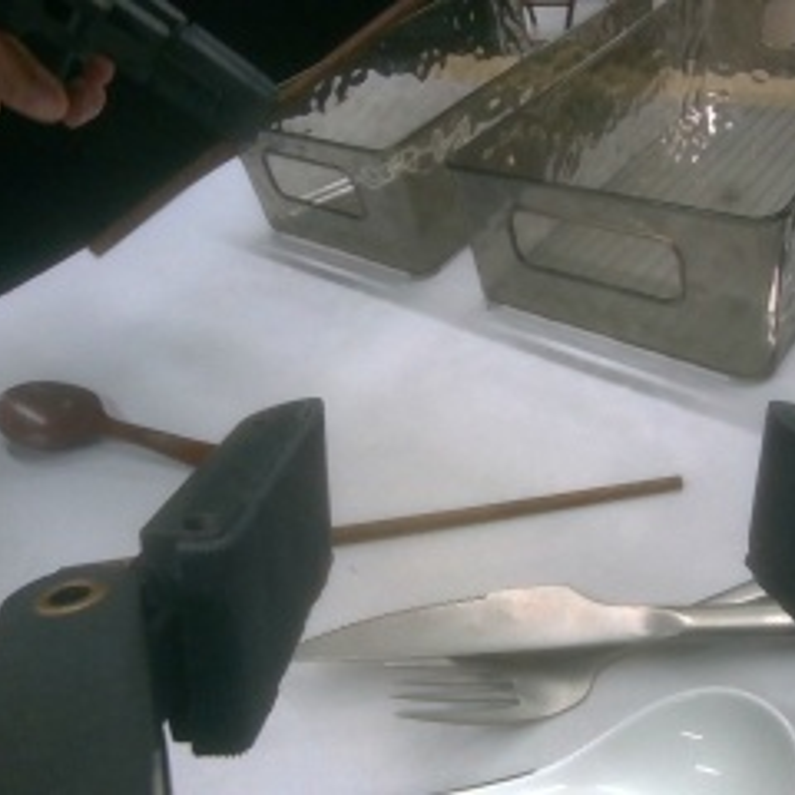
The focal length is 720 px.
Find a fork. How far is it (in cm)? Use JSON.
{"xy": [488, 687], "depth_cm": 21.8}
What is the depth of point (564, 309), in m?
0.33
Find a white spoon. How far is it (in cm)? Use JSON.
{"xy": [707, 743], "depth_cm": 18.6}
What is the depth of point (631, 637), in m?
0.21
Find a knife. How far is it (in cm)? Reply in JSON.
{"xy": [521, 621], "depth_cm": 22.0}
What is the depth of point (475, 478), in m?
0.29
